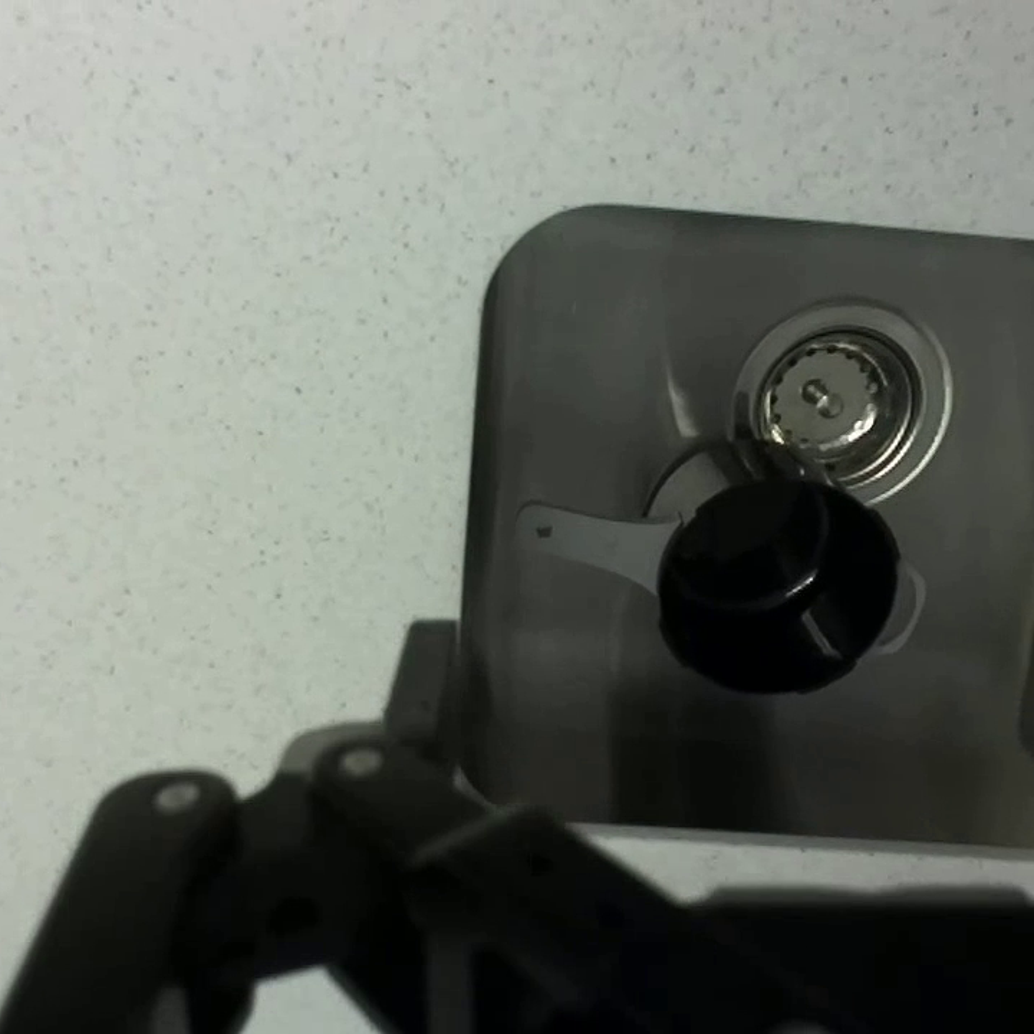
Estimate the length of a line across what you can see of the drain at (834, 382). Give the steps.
Actual span ≈ 11.1 cm
Edge pixels: (759, 342), (938, 438)
Apparent span = sqrt((938 - 759)^2 + (438 - 342)^2) = 203 px
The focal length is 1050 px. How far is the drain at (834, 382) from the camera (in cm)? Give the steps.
Depth = focal length * actual span / apparent span = 1050 * 11.1 / 203 = 57.4 cm
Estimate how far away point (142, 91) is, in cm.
34.9
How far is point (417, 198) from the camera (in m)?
0.363
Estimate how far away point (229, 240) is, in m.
0.366
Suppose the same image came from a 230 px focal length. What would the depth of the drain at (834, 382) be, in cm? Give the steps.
Depth = focal length * actual span / apparent span = 230 * 11.1 / 203 = 12.6 cm
